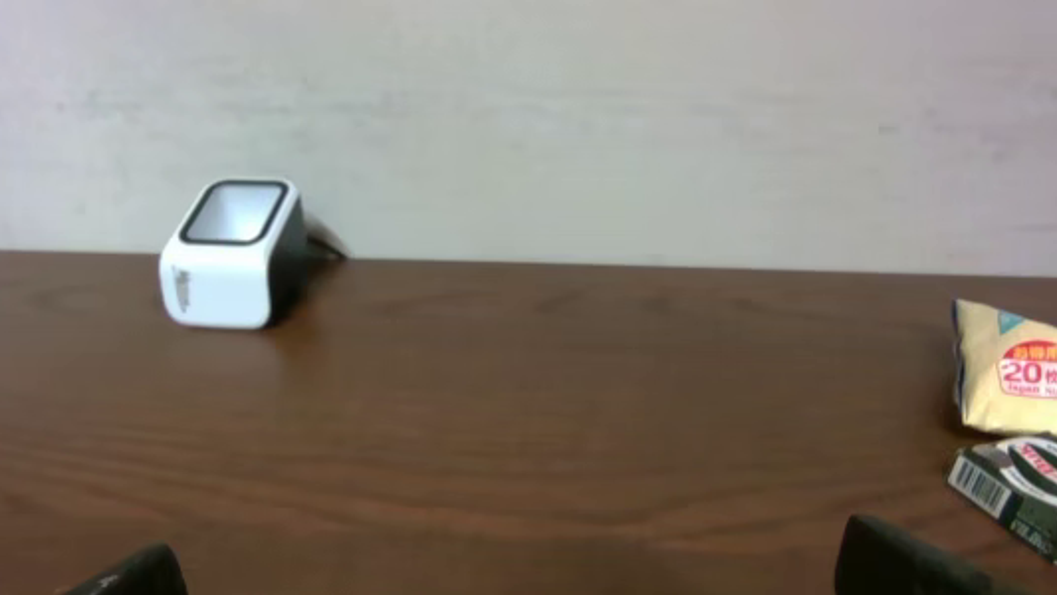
Between the small dark box at x=1048, y=488 and the yellow-white snack packet at x=1044, y=371, the one closer to the camera is the small dark box.
The white barcode scanner at x=234, y=252 measures 11 centimeters across.
The z-distance from the camera to the white barcode scanner at x=234, y=252 is 48 centimeters.
